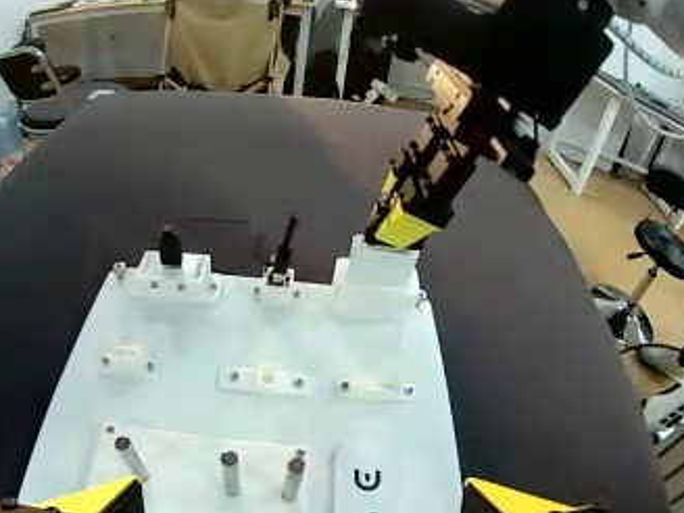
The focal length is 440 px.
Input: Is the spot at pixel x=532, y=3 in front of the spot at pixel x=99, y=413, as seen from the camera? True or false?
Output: True.
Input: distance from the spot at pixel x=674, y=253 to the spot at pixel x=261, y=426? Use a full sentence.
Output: The estimated distance from the spot at pixel x=261, y=426 to the spot at pixel x=674, y=253 is 170.2 cm.
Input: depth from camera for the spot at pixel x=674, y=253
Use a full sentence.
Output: The range from the camera to the spot at pixel x=674, y=253 is 131.6 cm.
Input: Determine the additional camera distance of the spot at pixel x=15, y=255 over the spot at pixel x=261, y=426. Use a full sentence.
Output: Measured from the camera, the spot at pixel x=15, y=255 sits behind the spot at pixel x=261, y=426 by 8.9 cm.
